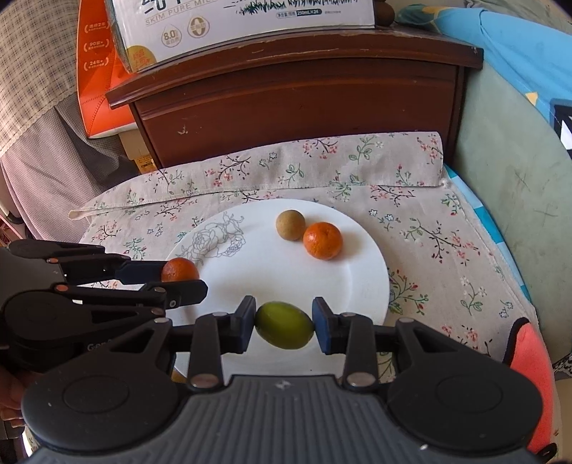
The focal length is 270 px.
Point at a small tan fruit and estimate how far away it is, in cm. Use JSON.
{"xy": [290, 223], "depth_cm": 24.3}
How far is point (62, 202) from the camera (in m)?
0.44
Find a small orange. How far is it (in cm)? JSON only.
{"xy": [322, 239], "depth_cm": 21.9}
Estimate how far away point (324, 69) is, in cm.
25.4
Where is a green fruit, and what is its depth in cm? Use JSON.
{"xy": [285, 326], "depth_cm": 12.6}
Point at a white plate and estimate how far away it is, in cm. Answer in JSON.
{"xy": [239, 252], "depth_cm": 25.4}
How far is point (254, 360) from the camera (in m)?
0.18
